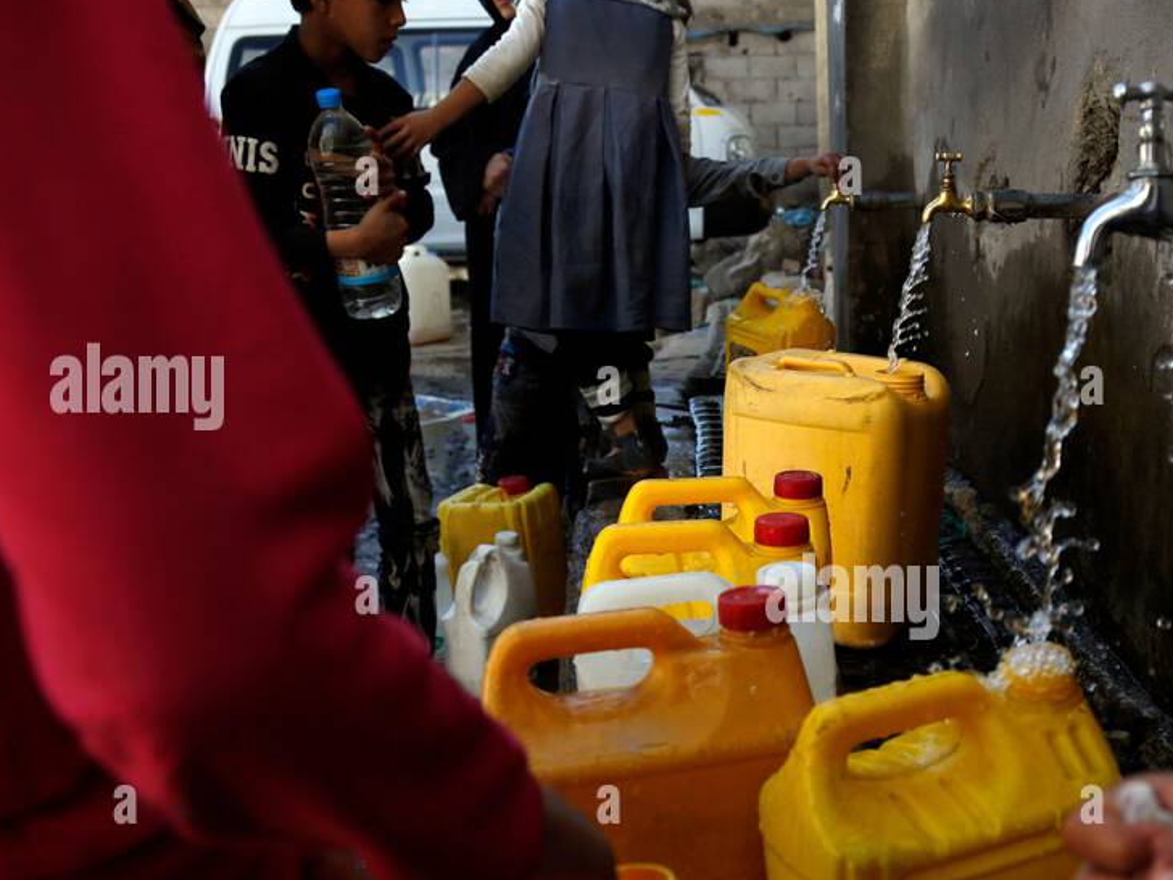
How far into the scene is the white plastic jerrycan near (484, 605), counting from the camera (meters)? About 2.17 meters.
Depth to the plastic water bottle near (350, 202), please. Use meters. About 2.40 meters.
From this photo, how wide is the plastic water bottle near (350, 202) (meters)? About 0.08 meters.
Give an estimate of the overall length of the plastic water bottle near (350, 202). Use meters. About 0.31 meters.
